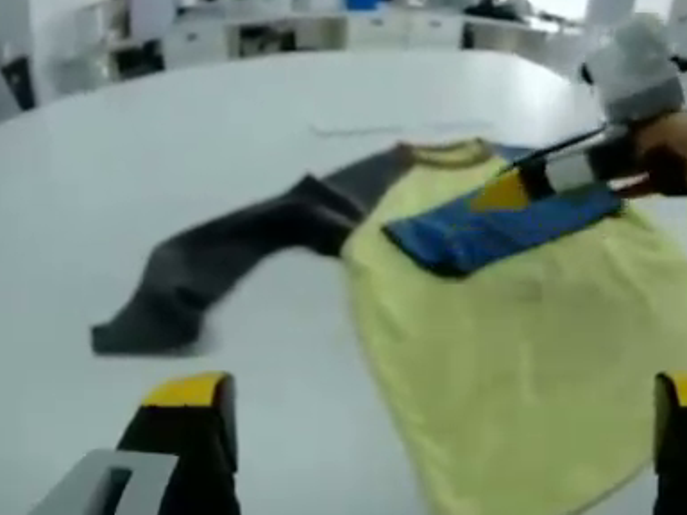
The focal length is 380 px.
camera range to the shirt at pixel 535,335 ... 25.0 cm
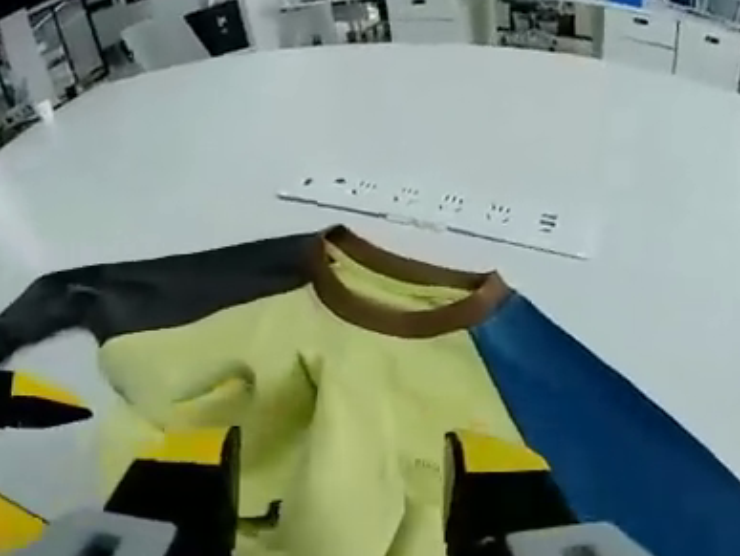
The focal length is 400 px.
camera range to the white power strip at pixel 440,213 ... 33.6 cm
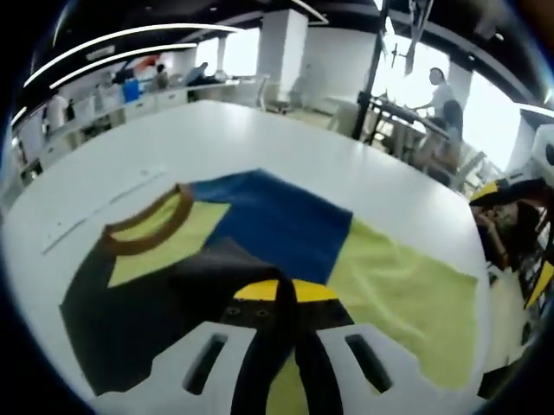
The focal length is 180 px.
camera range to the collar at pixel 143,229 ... 15.8 cm
